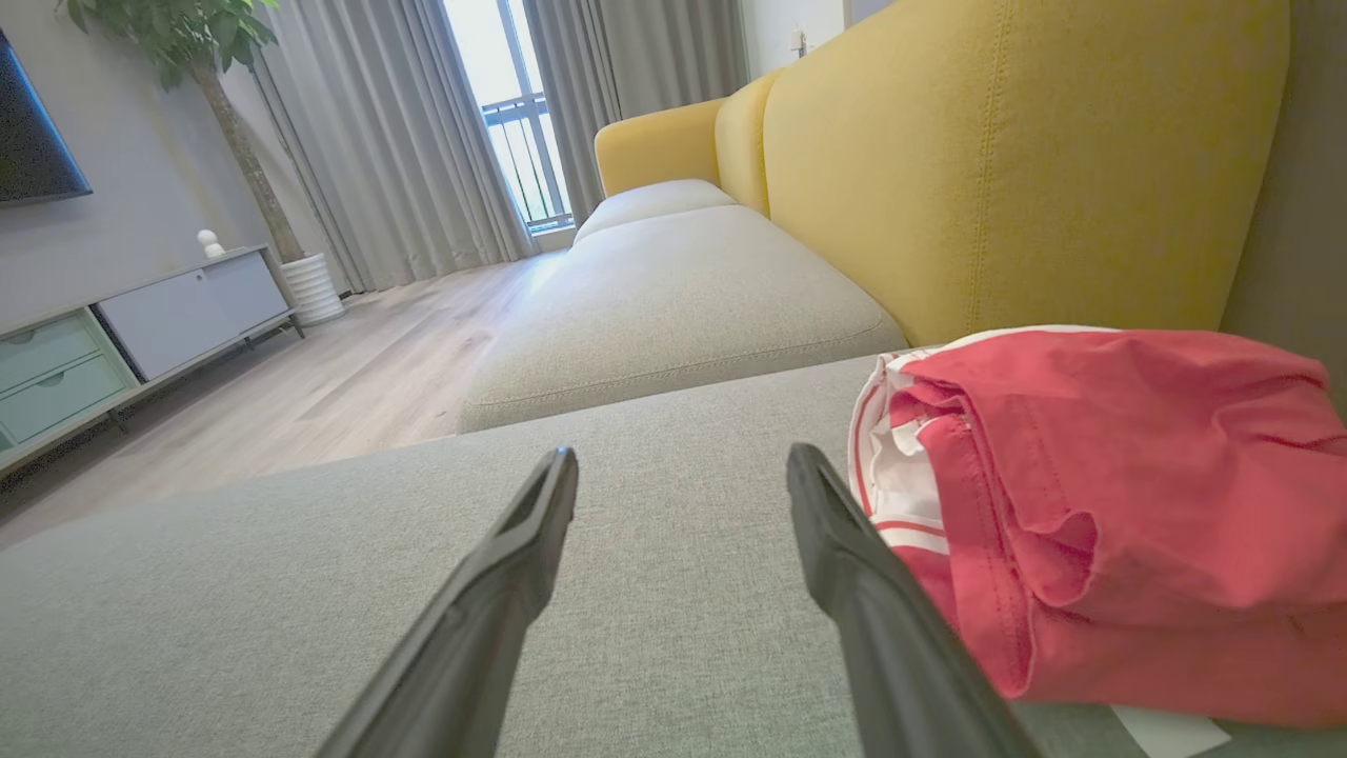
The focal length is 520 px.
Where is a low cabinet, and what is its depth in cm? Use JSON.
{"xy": [127, 325], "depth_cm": 180.6}
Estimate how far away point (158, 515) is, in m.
0.424
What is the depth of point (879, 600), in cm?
7.2
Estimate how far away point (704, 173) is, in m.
2.540
